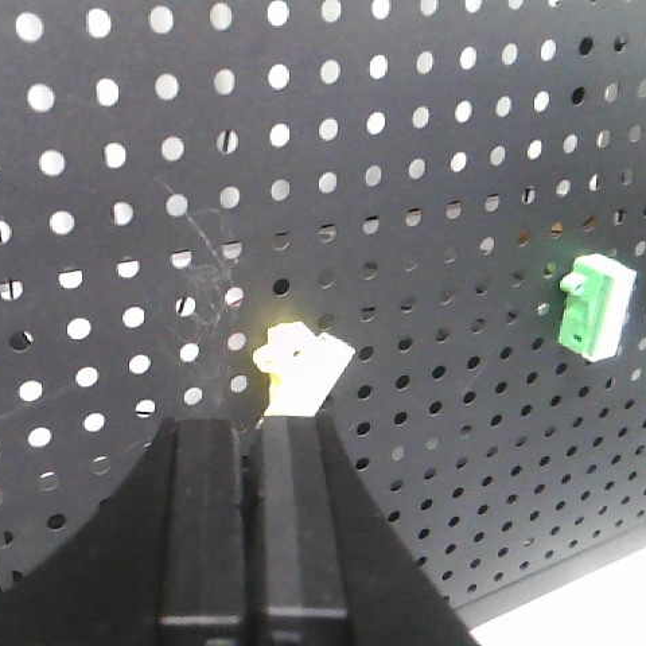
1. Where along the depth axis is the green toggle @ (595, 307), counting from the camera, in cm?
24.6
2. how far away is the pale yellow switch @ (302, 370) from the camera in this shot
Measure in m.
0.208
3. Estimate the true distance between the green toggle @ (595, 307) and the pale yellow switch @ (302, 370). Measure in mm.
119
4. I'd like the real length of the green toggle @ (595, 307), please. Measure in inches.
1.5
